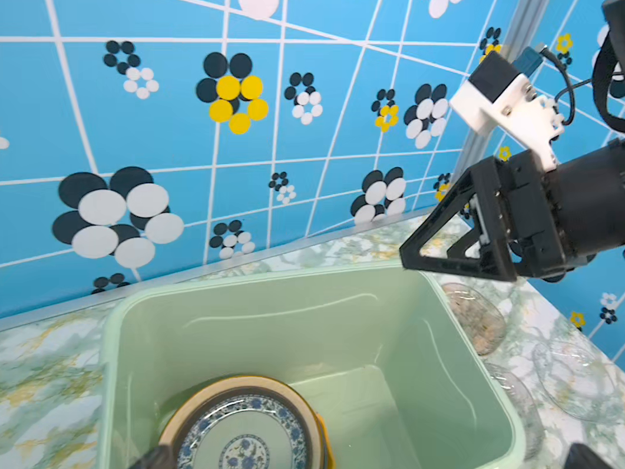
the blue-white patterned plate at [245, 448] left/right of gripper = Left.
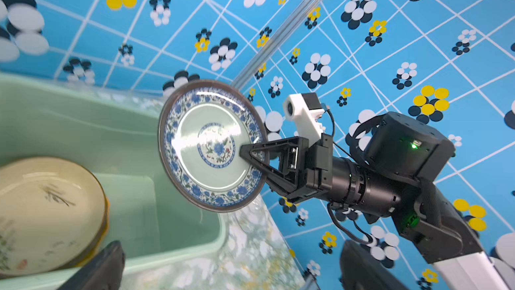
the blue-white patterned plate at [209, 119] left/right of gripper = Left.
